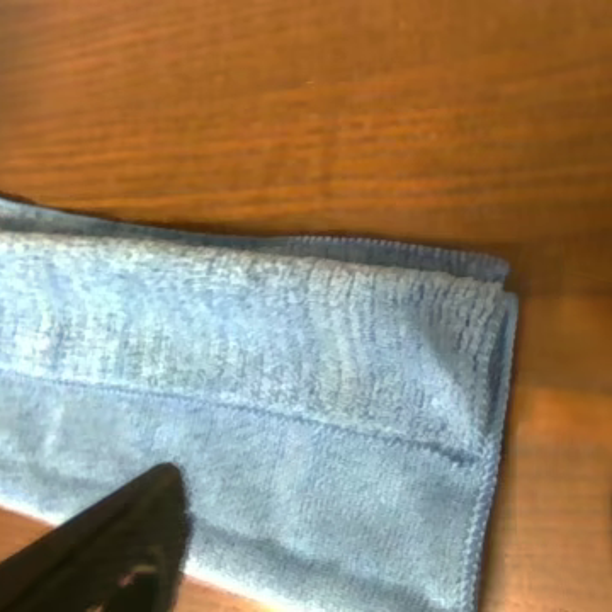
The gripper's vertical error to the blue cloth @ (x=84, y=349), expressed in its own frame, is 1.4 inches down.
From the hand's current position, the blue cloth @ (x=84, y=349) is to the left.
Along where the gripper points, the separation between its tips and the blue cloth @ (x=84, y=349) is 4.6 inches.
